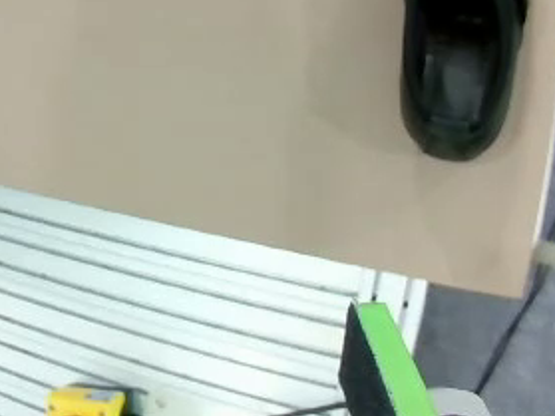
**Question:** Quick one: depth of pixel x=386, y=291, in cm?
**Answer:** I'd say 66.9 cm.

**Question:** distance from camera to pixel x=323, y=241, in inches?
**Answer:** It's 21.5 in away.

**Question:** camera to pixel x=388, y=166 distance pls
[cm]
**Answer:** Around 53.1 cm.

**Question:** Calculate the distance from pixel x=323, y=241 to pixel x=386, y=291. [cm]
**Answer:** It's about 15.0 cm.

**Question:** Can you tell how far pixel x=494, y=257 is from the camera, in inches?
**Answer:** Approximately 20.3 in.

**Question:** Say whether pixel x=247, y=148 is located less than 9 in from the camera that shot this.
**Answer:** no

